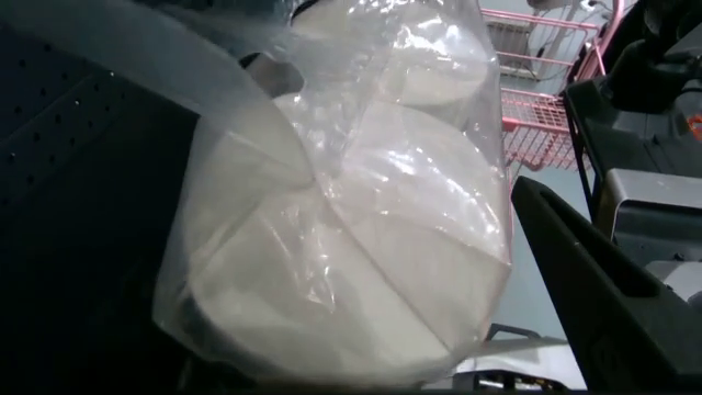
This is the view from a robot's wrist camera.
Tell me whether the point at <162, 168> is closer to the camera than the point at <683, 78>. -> Yep
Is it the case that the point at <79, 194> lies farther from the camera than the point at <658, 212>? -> Nope
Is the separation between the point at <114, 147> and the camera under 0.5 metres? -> Yep
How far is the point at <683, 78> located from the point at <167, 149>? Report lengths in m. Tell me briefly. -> Close to 0.654 metres.
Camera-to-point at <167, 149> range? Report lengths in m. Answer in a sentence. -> It's roughly 0.364 metres from the lens.
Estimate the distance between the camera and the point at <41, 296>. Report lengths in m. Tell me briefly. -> Around 0.257 metres.
